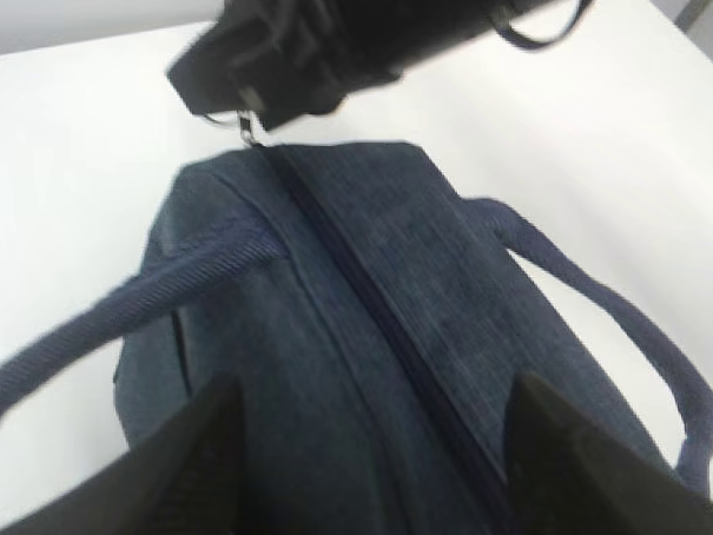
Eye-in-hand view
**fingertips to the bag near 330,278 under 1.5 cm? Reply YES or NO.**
NO

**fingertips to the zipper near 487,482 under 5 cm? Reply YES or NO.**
YES

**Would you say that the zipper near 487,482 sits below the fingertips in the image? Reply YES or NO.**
YES

